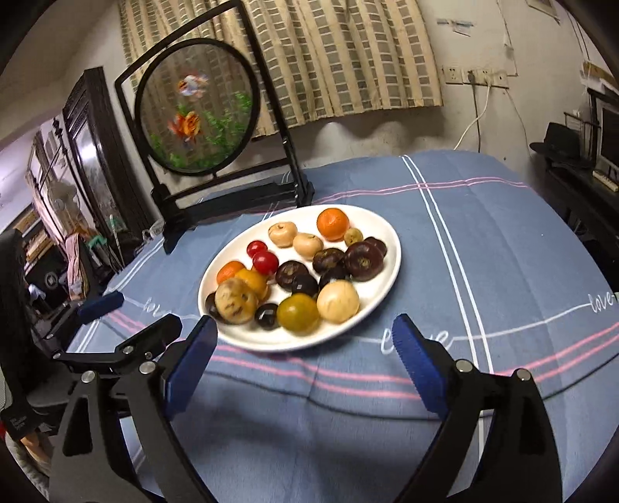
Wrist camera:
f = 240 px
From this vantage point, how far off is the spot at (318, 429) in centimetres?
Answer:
14.9 cm.
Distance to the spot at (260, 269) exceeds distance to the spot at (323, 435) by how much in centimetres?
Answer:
13.1 cm.
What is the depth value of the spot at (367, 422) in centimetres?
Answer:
14.3 cm.
